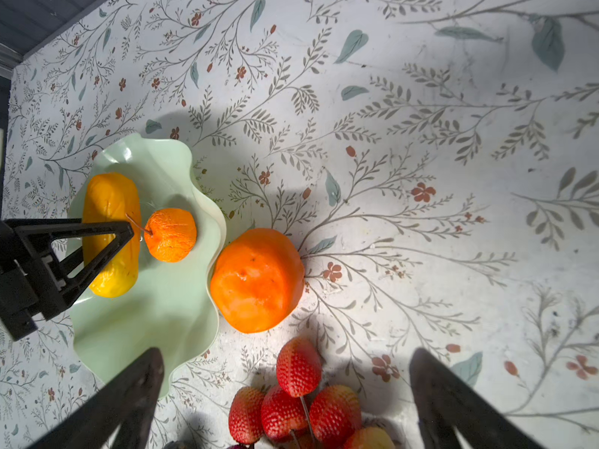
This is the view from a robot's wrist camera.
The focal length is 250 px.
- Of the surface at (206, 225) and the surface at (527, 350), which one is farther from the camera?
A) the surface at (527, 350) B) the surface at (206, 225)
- B
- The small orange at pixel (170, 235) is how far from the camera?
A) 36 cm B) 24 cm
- B
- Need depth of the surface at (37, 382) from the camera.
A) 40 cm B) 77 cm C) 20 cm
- A
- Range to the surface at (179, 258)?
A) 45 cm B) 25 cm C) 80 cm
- B
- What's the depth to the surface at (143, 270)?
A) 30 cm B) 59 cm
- A
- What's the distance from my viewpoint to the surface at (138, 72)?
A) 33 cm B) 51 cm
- A
